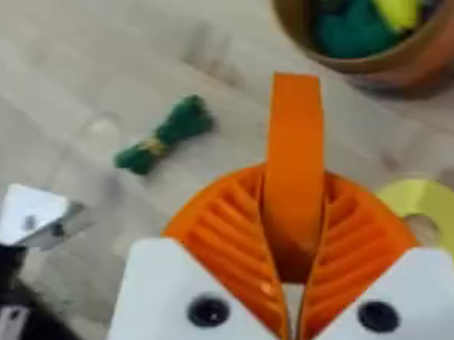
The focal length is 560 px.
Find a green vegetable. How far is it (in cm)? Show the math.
Pixel: (165, 134)
Opposite edges: (118, 167), (206, 107)
Size in the image = sqrt((206 - 118)^2 + (167 - 107)^2) = 107 px
True size: about 10.2 cm
Depth = focal length * true size / size in the image = 560 * 10.2 / 107 = 53.4 cm
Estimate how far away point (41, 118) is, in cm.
62.3
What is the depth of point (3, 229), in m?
0.37
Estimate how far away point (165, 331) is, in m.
0.13
